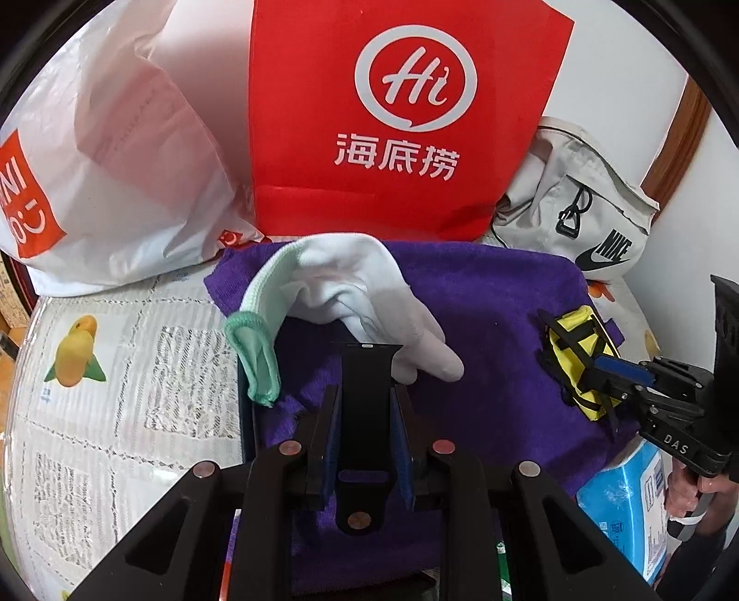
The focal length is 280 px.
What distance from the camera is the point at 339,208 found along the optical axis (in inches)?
8.92

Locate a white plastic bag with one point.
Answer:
(116, 162)

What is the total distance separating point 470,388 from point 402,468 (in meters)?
0.129

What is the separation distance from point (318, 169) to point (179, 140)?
11.0cm

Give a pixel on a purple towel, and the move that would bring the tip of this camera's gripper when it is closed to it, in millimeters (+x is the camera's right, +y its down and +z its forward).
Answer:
(499, 324), offset (118, -32, 98)

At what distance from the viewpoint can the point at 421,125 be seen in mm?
167

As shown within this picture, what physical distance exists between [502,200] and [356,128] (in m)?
0.191

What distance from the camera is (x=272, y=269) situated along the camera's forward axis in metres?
0.115

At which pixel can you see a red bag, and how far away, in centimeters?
[393,116], 16.1 centimeters

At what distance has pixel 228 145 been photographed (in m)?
0.183

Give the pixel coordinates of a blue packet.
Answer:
(628, 499)

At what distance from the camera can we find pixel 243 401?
0.130 m

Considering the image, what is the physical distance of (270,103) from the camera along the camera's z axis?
0.472 feet

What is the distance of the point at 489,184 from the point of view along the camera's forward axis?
0.701 feet

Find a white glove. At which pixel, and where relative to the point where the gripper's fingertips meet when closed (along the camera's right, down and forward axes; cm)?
[351, 287], offset (-0.7, -5.4, 3.3)

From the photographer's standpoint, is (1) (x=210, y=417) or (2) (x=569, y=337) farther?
(2) (x=569, y=337)

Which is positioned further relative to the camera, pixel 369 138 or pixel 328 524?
pixel 369 138

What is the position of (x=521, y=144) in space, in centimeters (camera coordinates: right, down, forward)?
(13.3, -15.0, 17.9)

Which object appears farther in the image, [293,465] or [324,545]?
[324,545]

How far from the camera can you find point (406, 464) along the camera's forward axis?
74mm

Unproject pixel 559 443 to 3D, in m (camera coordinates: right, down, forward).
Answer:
(0.157, 0.098, 0.173)

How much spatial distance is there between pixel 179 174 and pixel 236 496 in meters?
0.192
